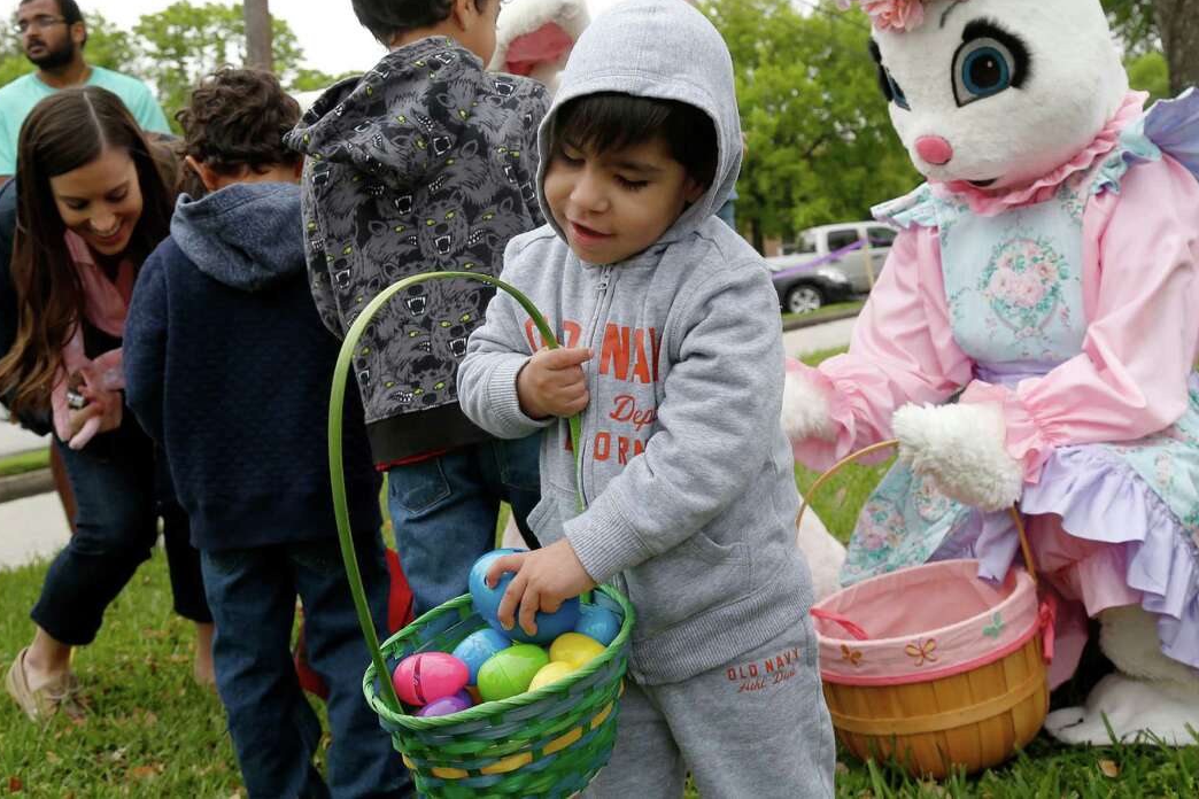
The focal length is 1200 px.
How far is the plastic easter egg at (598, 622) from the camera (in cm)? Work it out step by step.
Edge pixels: (580, 612), (619, 632)
Physical span ≈ 6.2 cm
Span in the image = √((619 − 580)² + (632 − 612)²) = 44 px
Distance = focal length × physical span ÷ span in the image = 1200 × 6.2 ÷ 44 = 169.1 cm
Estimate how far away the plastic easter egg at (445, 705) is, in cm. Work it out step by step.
Edge pixels: (418, 716), (472, 697)
Physical span ≈ 7.6 cm
Span in the image = √((472 − 418)² + (716 − 697)²) = 57 px
Distance = focal length × physical span ÷ span in the image = 1200 × 7.6 ÷ 57 = 160.0 cm
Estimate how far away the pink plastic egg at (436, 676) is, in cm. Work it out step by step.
Edge pixels: (392, 680), (470, 680)
Physical span ≈ 10.5 cm
Span in the image = 470 − 392 = 78 px
Distance = focal length × physical span ÷ span in the image = 1200 × 10.5 ÷ 78 = 161.5 cm
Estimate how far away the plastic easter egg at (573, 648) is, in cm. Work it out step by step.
Edge pixels: (554, 640), (602, 654)
Physical span ≈ 6.9 cm
Span in the image = √((602 − 554)² + (654 − 640)²) = 50 px
Distance = focal length × physical span ÷ span in the image = 1200 × 6.9 ÷ 50 = 165.6 cm
